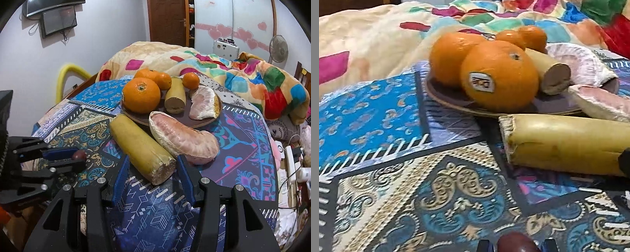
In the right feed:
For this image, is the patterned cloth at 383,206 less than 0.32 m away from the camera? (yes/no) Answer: Yes
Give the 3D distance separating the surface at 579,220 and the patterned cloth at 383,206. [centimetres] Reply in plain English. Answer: Taking depth into account, the surface at 579,220 and the patterned cloth at 383,206 are 12.1 cm apart.
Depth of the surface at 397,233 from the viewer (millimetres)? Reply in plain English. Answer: In camera coordinates, the surface at 397,233 has a depth of 136 mm.
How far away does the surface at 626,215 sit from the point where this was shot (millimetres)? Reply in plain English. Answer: The estimated depth of the surface at 626,215 from the camera is 127 mm.
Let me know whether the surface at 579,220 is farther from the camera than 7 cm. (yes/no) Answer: Yes
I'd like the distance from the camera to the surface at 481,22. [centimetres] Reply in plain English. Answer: Along the camera's viewing axis, the surface at 481,22 is 66.4 cm out.
